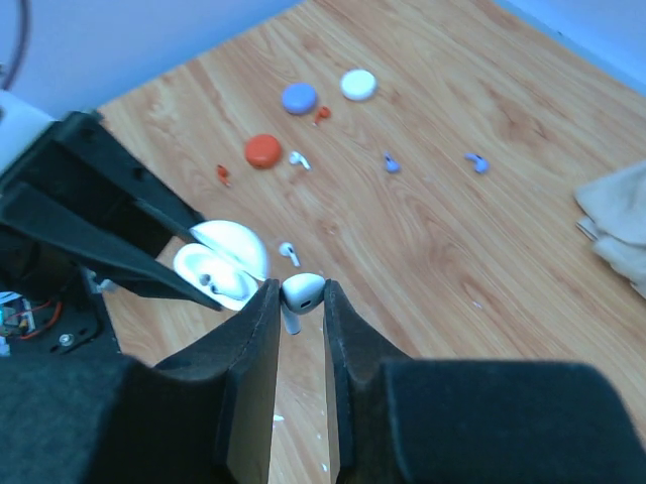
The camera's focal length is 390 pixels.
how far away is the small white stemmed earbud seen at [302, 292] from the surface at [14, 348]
19.1 inches

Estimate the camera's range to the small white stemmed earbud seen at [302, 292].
5.4 inches

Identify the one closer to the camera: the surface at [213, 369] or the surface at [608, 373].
the surface at [213, 369]

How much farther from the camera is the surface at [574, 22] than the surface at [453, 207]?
3.7 inches

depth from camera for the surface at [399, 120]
21.0 inches

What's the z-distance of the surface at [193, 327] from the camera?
17.3 inches

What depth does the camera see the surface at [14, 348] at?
17.9 inches

